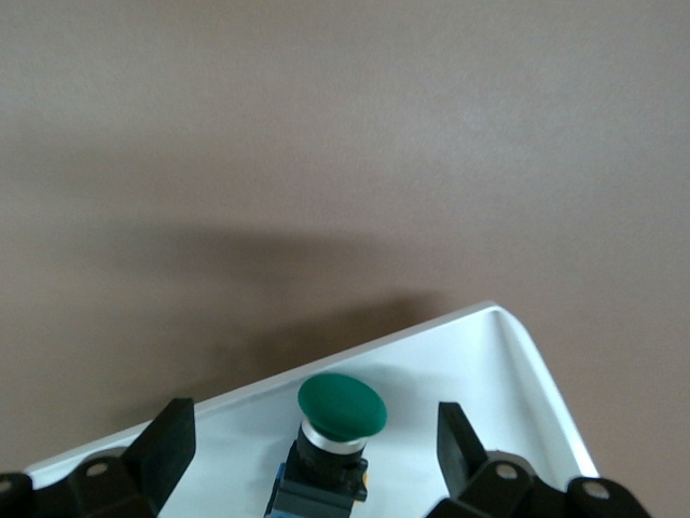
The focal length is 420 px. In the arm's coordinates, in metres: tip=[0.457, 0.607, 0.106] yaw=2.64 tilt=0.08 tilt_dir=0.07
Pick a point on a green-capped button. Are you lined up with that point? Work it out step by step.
Green-capped button: at (342, 408)
Where the gripper would land: (325, 388)
Gap right in the picture ≈ 0.007 m
Gap up in the picture ≈ -0.007 m
Picture right, in the arm's axes = (cos(yaw), sin(yaw)) = (cos(2.64), sin(2.64)) = (-0.877, 0.481)
Picture up, in the arm's axes = (-sin(yaw), cos(yaw)) = (-0.481, -0.877)
Move = gap right * picture right + gap up * picture up = 0.007 * (-0.877, 0.481) + (-0.007) * (-0.481, -0.877) = (-0.003, 0.010) m
Goal = tip + move = (0.457, 0.607) + (-0.003, 0.010) = (0.454, 0.617) m
Distance to move = sqrt((-0.003)^2 + 0.010^2) = 0.010 m
Lined up (within 0.02 m)? 0.010 < 0.02, so yes
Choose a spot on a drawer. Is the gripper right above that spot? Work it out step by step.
Drawer: at (506, 372)
Where the gripper would land: (325, 388)
Gap right in the picture ≈ 0.083 m
Gap up in the picture ≈ 0.001 m
Picture right, in the arm's axes = (cos(yaw), sin(yaw)) = (cos(2.64), sin(2.64)) = (-0.877, 0.481)
Picture up, in the arm's axes = (-sin(yaw), cos(yaw)) = (-0.481, -0.877)
Move = gap right * picture right + gap up * picture up = 0.083 * (-0.877, 0.481) + 0.001 * (-0.481, -0.877) = (-0.073, 0.039) m
Goal = tip + move = (0.457, 0.607) + (-0.073, 0.039) = (0.384, 0.646) m
Distance to move = sqrt((-0.073)^2 + 0.039^2) = 0.083 m
Lined up (within 0.02 m)? 0.083 >= 0.02, so no
